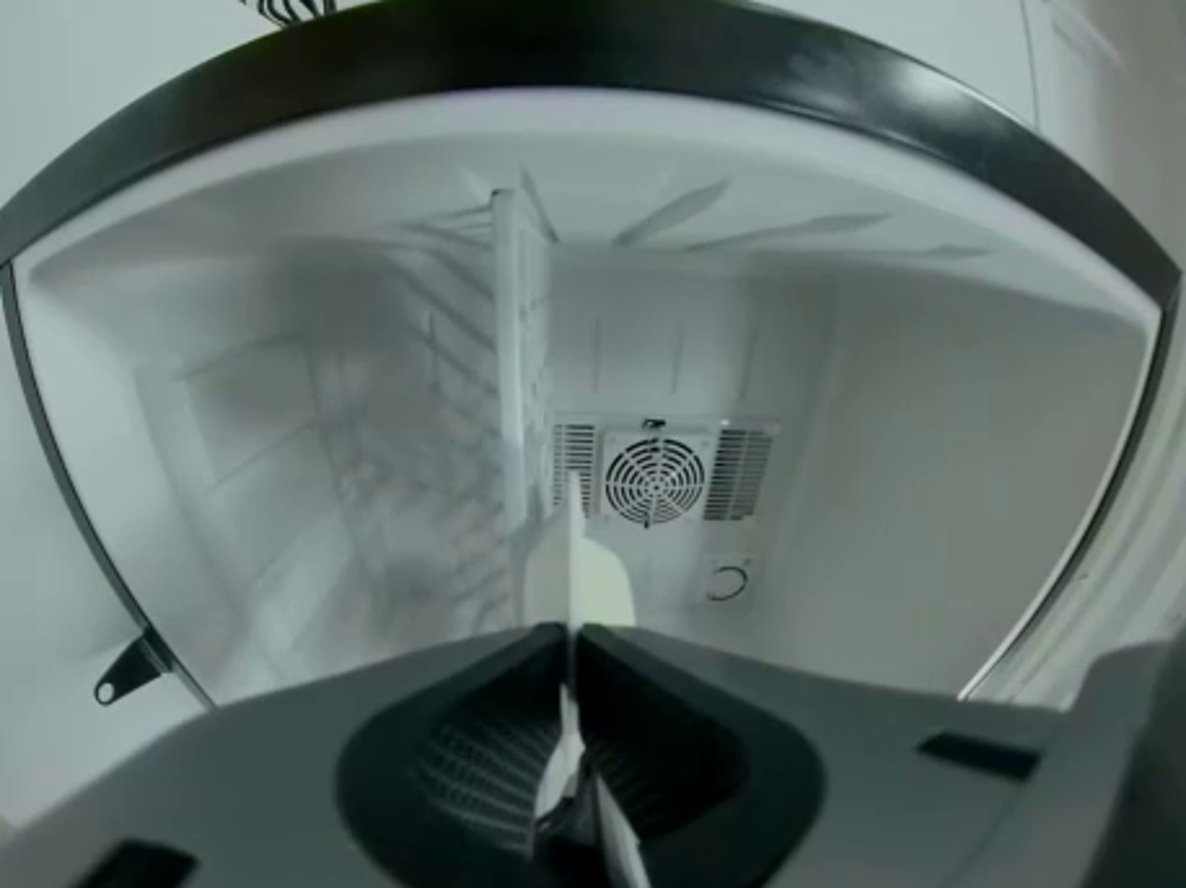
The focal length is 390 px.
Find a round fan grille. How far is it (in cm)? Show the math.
Location: (659, 477)
Edge pixels: (621, 515), (687, 449)
Size in the image = √((687 - 621)² + (515 - 449)²) = 93 px
Actual size ≈ 7.7 cm
Depth = focal length · actual size / size in the image = 390 · 7.7 / 93 = 32.3 cm
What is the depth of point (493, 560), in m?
0.351
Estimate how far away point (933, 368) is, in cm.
17.4
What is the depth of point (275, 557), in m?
0.201
